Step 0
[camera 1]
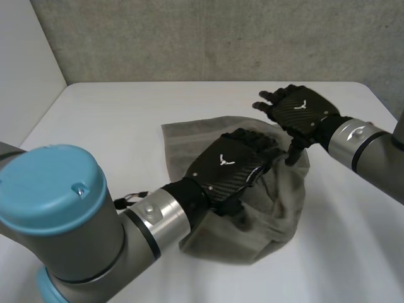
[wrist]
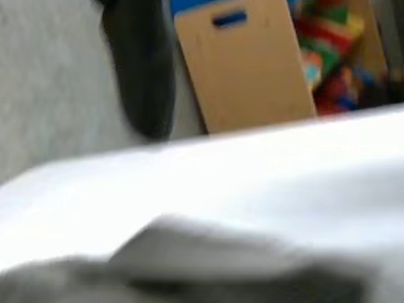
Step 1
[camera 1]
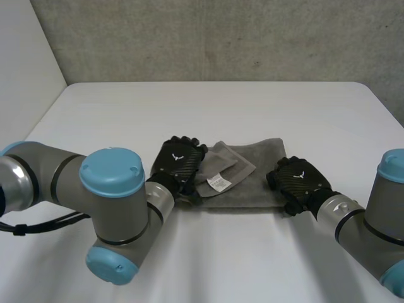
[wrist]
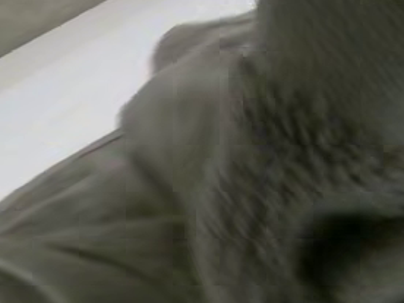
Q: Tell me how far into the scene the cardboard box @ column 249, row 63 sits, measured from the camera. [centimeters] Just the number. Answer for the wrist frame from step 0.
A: 154.7
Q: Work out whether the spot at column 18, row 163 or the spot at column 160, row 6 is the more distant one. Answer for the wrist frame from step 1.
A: spot at column 160, row 6
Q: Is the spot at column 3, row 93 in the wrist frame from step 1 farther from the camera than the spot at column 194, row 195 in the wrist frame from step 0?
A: No
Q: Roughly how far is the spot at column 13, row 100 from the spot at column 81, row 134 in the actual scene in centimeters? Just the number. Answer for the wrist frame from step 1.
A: 15.2
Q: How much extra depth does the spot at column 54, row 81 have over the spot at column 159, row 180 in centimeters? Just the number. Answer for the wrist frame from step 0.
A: 35.3
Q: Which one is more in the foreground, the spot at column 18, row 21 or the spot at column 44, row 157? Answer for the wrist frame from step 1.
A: spot at column 44, row 157
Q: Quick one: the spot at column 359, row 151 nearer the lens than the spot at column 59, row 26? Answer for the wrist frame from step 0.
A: Yes
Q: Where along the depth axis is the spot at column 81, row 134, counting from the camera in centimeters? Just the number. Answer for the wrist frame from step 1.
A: 33.3
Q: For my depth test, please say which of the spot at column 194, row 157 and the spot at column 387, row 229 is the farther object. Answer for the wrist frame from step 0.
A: spot at column 194, row 157
